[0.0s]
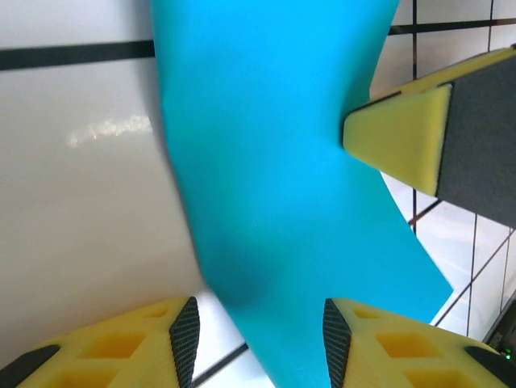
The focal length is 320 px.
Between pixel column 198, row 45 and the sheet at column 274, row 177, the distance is 47 millimeters.
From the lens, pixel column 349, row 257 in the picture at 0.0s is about 141 millimeters away.
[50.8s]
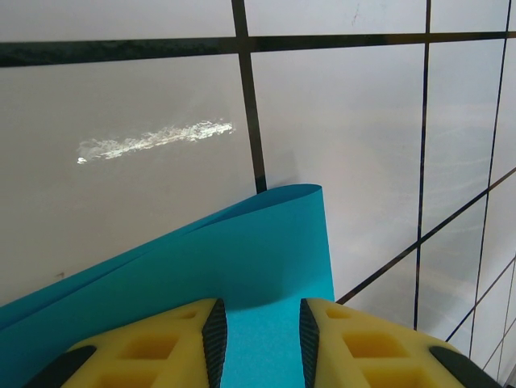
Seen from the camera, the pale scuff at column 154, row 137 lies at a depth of 73 millimeters.
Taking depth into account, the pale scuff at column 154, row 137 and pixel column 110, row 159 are 11 millimeters apart.
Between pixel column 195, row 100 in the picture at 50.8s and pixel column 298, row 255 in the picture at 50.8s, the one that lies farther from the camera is pixel column 298, row 255 in the picture at 50.8s.
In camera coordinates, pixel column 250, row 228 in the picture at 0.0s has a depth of 106 millimeters.
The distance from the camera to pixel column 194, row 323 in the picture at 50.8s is 73 millimeters.
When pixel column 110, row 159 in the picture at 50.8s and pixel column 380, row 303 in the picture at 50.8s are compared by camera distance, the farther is pixel column 380, row 303 in the picture at 50.8s.
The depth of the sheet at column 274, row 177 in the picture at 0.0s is 109 millimeters.
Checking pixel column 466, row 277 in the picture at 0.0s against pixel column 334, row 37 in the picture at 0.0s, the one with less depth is pixel column 334, row 37 in the picture at 0.0s.
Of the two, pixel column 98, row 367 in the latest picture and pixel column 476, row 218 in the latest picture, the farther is pixel column 476, row 218 in the latest picture.
